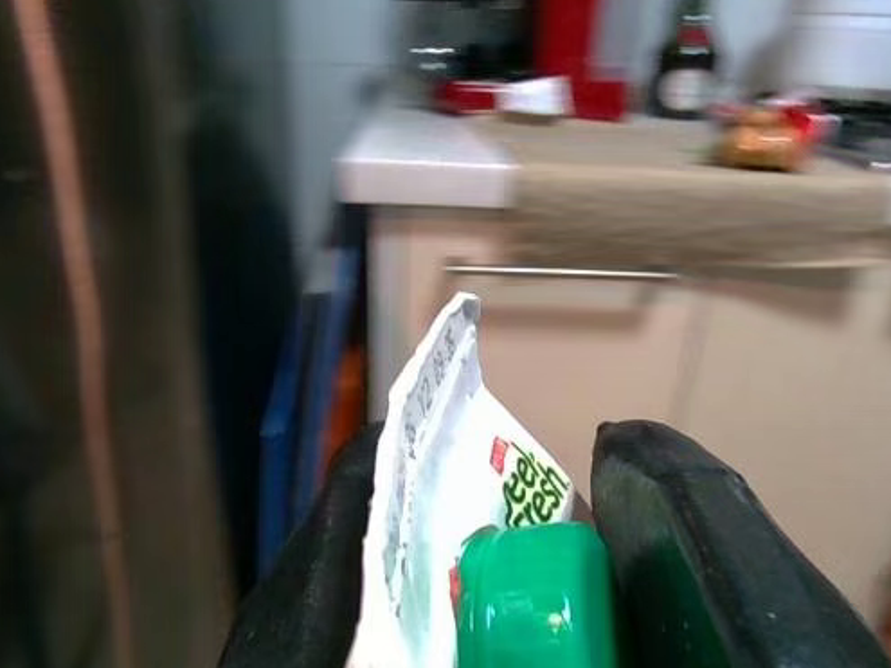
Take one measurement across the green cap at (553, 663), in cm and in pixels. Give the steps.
True size ≈ 1.6 cm
Endpoints: (458, 663), (618, 663)
Size in pixels = 618 − 458 = 160 px
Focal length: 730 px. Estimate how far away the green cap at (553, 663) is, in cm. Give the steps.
Depth = focal length × true size / size in pixels = 730 × 1.6 / 160 = 7.3 cm
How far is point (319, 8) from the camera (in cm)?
100.7
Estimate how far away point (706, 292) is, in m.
0.67
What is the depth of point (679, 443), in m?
0.08
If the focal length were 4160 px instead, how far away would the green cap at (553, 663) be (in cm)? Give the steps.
Depth = focal length × true size / size in pixels = 4160 × 1.6 / 160 = 41.6 cm
